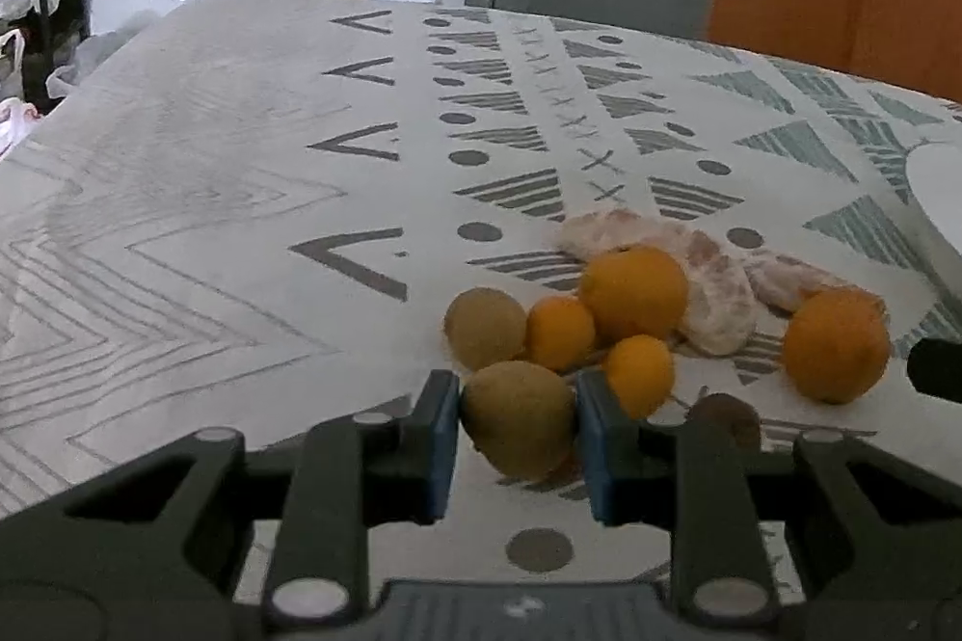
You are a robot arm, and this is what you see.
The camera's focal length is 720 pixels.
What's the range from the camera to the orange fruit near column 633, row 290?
244 mm
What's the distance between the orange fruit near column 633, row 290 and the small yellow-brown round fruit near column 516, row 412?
122 mm
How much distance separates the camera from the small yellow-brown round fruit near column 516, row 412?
130 mm
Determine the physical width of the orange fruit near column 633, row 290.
38 mm
